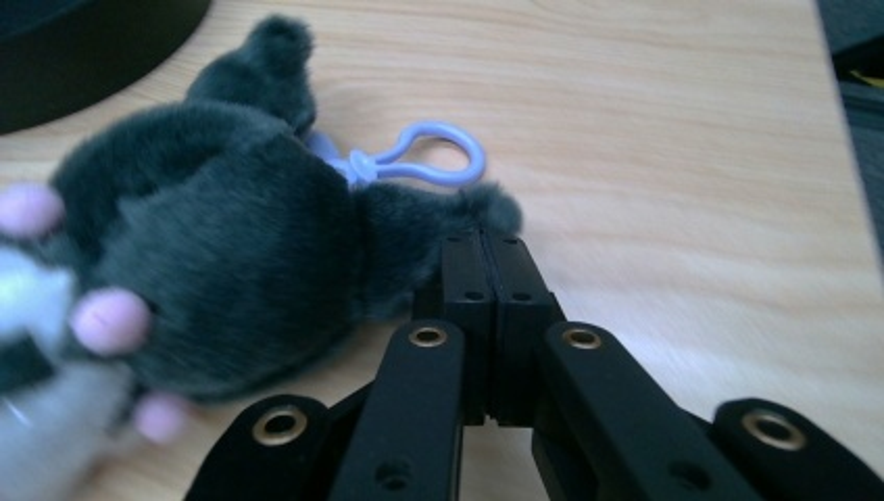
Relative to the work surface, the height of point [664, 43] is 0.0 cm.
